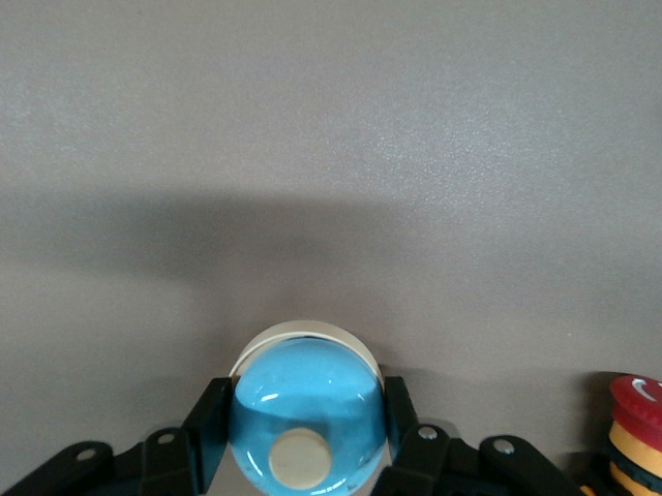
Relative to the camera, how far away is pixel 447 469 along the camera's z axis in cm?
10.2

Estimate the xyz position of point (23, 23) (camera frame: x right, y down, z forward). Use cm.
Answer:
(-11.3, -8.2, 14.5)

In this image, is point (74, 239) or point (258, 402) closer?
point (258, 402)

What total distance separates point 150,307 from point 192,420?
5.4 cm

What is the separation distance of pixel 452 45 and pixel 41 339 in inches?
7.70

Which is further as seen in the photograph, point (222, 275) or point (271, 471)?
point (222, 275)

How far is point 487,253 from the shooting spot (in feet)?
0.503

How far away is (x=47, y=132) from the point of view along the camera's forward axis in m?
0.150

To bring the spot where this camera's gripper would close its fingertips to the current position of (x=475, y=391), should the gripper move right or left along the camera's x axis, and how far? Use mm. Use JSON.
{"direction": "right", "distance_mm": 68}

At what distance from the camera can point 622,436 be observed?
143 millimetres

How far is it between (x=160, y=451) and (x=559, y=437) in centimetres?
15.1

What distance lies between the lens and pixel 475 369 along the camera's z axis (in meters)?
0.159

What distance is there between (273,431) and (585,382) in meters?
0.125

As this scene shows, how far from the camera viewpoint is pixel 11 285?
15.8 cm

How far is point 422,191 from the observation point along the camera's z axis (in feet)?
0.493

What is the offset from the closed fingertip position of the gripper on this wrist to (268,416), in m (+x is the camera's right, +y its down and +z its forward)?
(-0.010, -0.005, -0.034)

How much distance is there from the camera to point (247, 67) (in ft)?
0.477

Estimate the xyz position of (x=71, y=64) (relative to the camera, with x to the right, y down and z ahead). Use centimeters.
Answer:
(-9.7, -6.8, 14.6)

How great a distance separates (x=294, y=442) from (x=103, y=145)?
12.7cm

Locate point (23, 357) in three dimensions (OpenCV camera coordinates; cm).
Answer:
(-12.6, 4.4, 16.2)

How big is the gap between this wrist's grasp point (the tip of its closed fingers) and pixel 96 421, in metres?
0.088

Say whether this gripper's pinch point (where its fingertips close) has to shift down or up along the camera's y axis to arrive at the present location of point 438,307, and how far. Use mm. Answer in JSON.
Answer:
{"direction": "up", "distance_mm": 37}

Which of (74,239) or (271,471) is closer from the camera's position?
(271,471)

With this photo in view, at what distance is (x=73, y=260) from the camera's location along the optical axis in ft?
0.512

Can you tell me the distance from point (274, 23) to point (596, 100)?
0.396 ft
